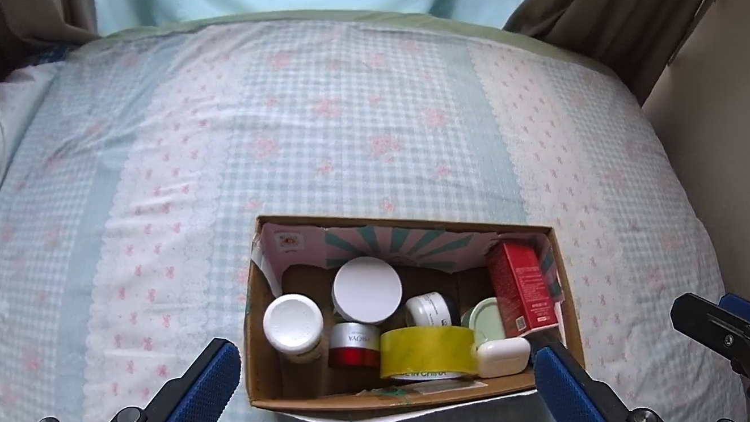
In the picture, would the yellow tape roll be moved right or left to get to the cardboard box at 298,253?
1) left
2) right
1

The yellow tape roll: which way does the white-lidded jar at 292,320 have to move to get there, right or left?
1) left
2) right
2

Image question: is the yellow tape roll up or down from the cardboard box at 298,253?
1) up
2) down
2

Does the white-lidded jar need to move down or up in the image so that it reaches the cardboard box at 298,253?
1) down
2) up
2

